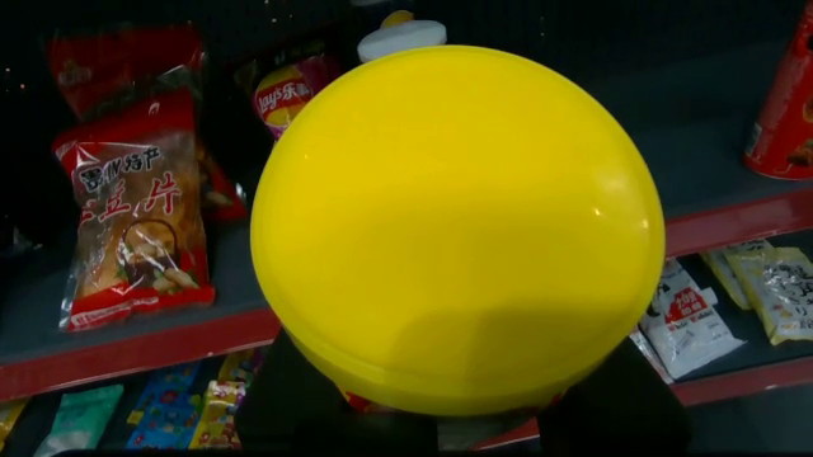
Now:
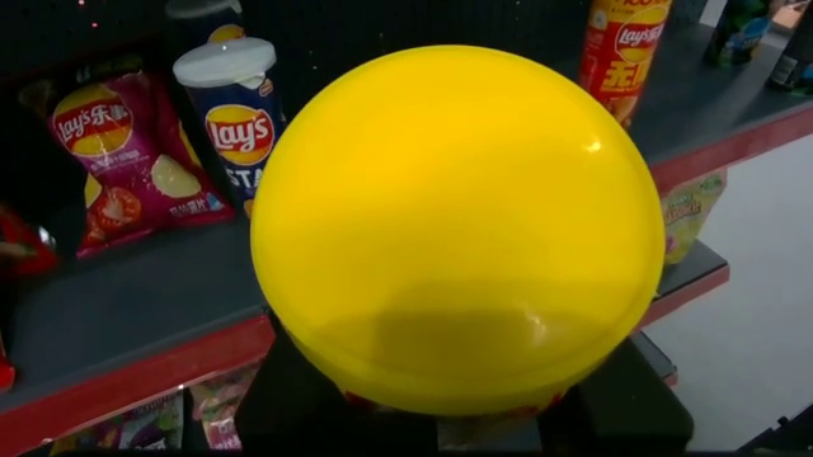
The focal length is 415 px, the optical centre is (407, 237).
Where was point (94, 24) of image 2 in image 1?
[290, 15]
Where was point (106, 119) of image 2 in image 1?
[293, 95]
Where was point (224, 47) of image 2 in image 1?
[400, 29]
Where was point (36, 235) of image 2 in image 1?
[233, 189]
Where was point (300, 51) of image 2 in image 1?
[460, 35]
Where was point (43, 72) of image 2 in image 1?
[253, 56]
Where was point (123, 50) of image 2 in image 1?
[311, 36]
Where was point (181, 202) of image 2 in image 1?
hidden
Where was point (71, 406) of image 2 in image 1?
[249, 327]
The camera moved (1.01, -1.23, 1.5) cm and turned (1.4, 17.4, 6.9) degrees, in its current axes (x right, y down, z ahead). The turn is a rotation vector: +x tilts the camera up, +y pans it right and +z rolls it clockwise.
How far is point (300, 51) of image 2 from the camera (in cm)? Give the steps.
In image 1: (460, 35)
Lens distortion: small
Corrected for the turn = (460, 35) rotated by (-1.4, -17.4, -6.9) degrees = (309, 47)
Disparity in x = 309 - 300 = 9 px, too small to triangulate
Depth ≈ 54.4 cm
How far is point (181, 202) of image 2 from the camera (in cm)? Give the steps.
In image 1: hidden, so can't triangulate
Depth ≈ 45.9 cm
